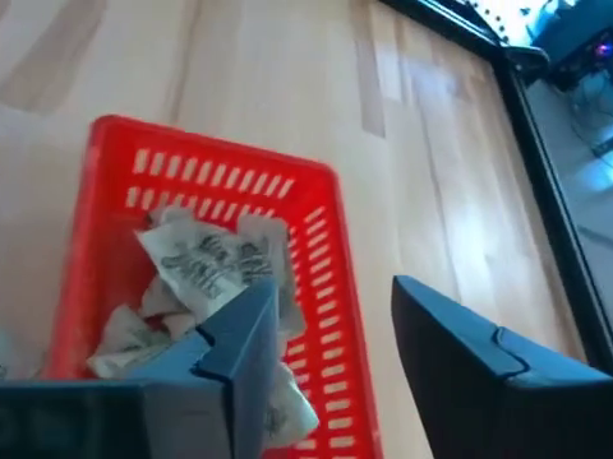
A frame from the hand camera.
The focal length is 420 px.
How far away is the stray packet at (291,421) from the hand's fingertips, in inches? Just the number.
3.1
For pointing straight at the red basket at (156,166), is the needed shift up or down in the camera frame?
up
Should you shift left or right to be lined up with the red basket at (156,166)?
left
